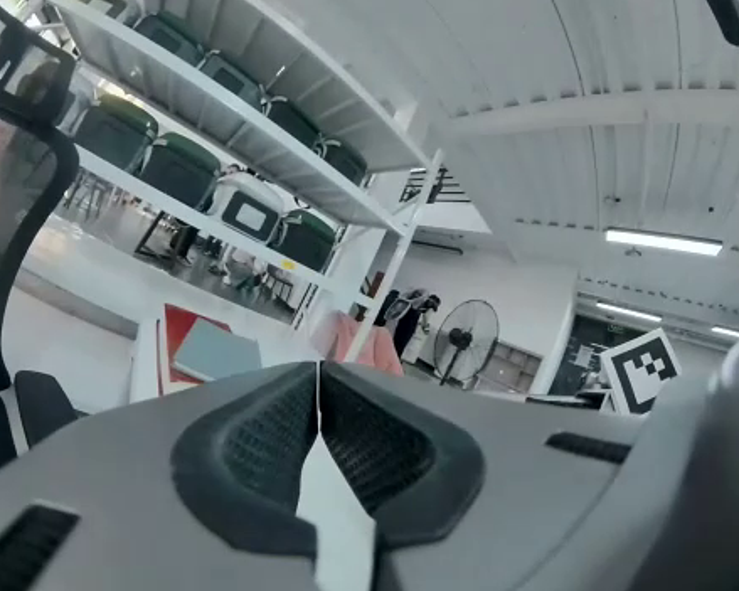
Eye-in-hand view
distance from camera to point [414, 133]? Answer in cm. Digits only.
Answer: 197.6
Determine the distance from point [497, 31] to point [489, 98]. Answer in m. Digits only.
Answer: 0.682
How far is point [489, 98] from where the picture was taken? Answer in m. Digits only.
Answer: 1.819
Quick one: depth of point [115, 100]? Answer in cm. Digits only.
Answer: 47.2
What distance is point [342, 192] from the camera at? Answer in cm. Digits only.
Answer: 122.2
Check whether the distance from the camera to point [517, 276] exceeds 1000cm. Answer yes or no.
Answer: No.
